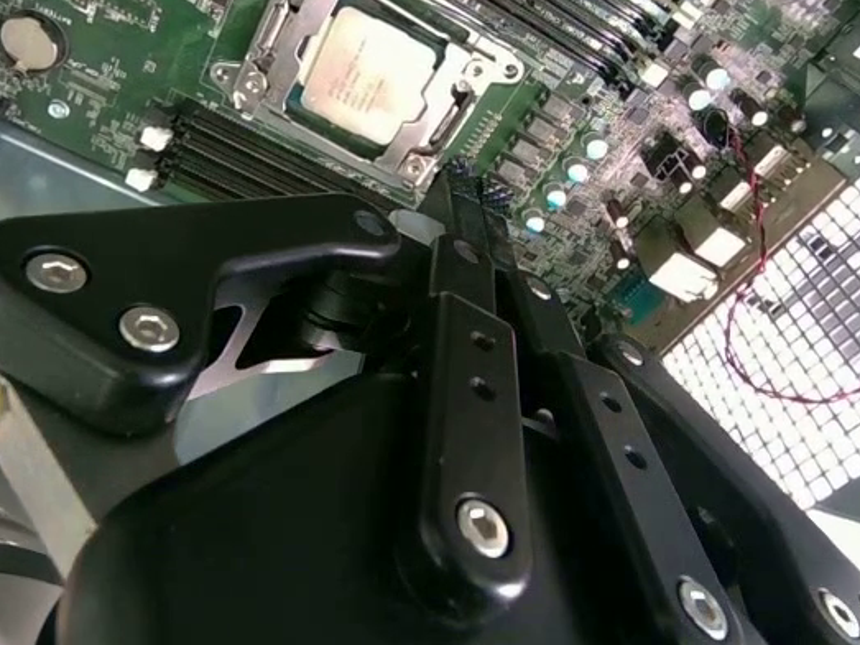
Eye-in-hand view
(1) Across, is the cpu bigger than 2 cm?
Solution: yes
